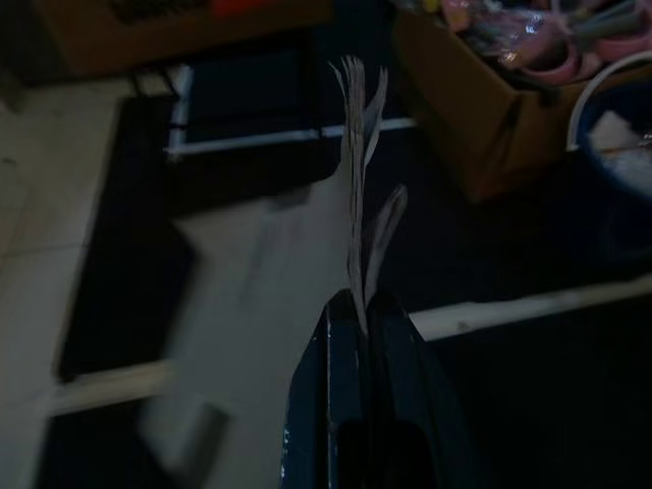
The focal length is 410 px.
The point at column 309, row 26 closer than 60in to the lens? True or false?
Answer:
true
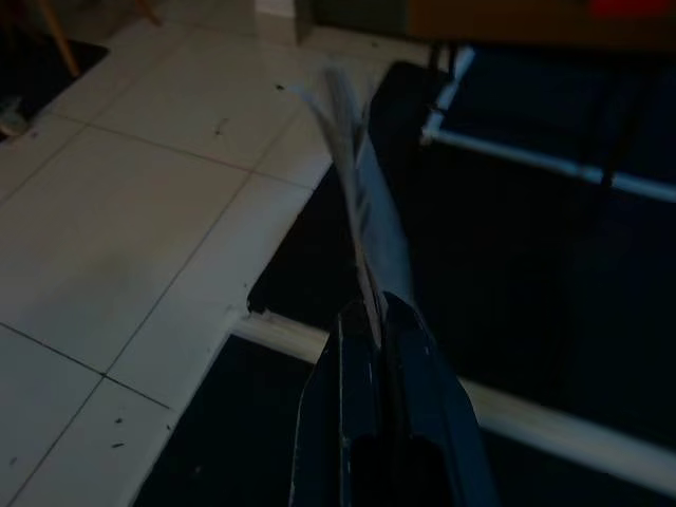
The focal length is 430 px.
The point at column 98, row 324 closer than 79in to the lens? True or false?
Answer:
true
